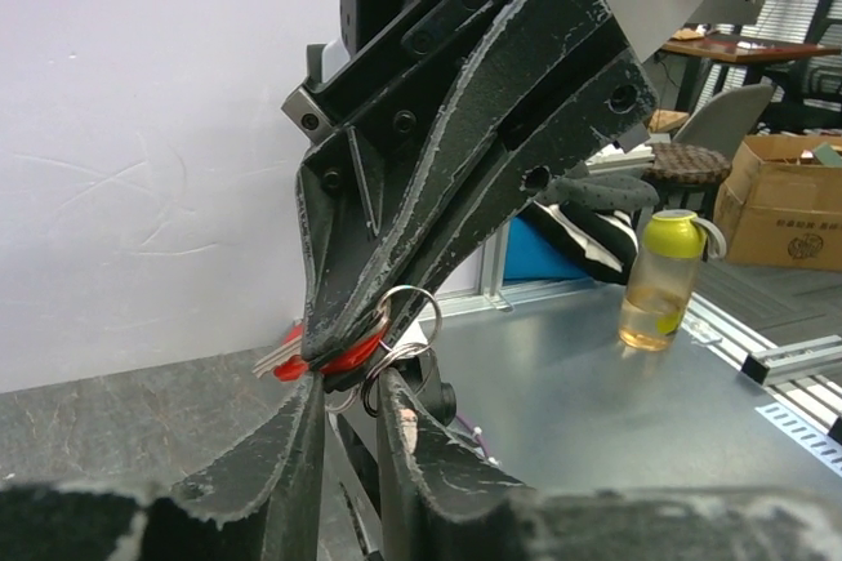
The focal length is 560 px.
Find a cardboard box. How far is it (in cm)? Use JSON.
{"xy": [805, 216], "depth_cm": 232.5}
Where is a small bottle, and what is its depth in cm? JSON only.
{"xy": [676, 235], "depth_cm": 62.9}
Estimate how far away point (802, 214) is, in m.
2.326
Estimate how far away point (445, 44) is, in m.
0.158
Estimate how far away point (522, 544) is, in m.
0.031
